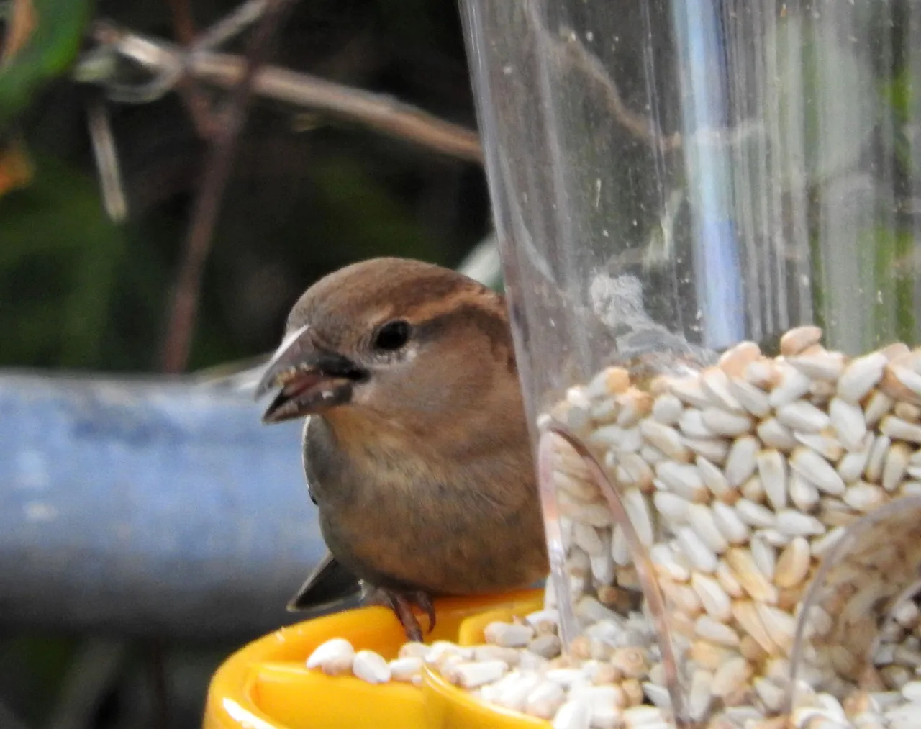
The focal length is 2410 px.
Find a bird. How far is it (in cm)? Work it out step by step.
Pixel: (411, 437)
Endpoints: (369, 261), (433, 626)
Size in the image = sqrt((433 - 369)^2 + (626 - 261)^2) = 371 px
True size: about 5.7 cm
Distance = focal length * true size / size in the image = 2410 * 5.7 / 371 = 37.0 cm
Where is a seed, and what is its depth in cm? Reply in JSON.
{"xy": [773, 476], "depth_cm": 27.3}
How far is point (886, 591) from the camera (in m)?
0.274
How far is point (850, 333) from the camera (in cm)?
27.1
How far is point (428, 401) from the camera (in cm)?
37.0
